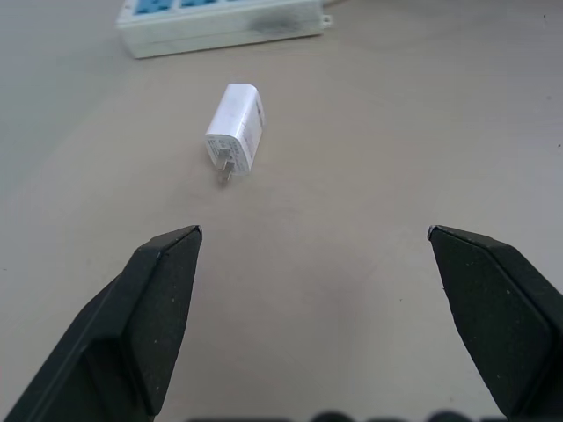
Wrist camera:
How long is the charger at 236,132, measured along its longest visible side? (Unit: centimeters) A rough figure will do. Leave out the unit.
6

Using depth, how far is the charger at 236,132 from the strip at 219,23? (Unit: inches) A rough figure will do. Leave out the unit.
5

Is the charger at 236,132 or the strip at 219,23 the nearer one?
charger

